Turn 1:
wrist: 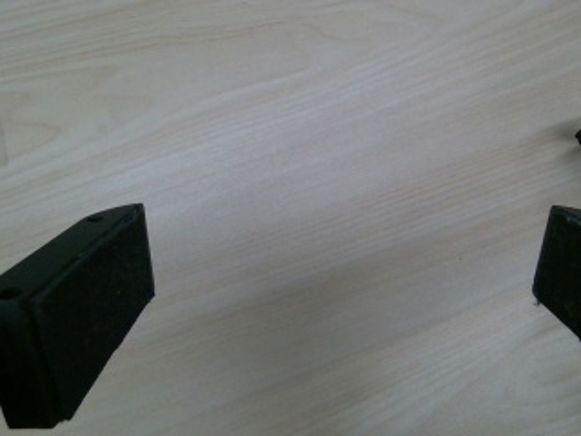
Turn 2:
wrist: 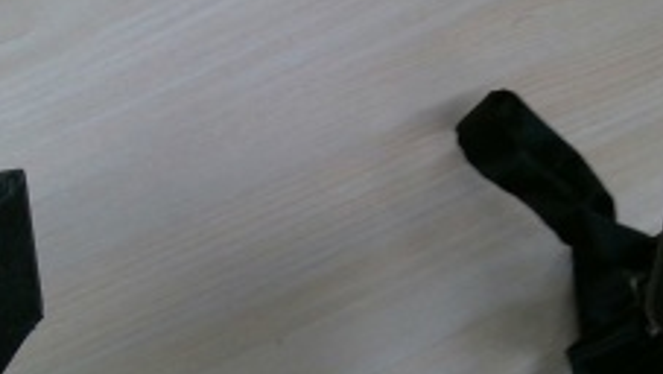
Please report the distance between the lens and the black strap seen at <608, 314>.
~15.7 centimeters.
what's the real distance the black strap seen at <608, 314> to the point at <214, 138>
~11.0 centimeters.
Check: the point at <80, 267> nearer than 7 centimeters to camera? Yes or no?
No.
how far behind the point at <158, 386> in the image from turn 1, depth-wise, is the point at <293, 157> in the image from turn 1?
~2.2 centimeters.
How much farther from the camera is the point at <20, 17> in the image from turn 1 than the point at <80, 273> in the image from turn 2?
3.1 centimeters.
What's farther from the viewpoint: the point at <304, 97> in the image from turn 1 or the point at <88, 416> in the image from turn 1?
The point at <304, 97> in the image from turn 1.
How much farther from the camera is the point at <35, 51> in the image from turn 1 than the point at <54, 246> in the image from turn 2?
2.6 centimeters.
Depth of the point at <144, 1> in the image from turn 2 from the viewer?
~17.8 centimeters.
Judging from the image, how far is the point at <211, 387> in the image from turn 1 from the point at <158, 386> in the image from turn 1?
~1.9 centimeters.
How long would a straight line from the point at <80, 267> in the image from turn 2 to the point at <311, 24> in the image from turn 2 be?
~9.3 centimeters.
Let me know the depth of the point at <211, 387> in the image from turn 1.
~14.6 centimeters.
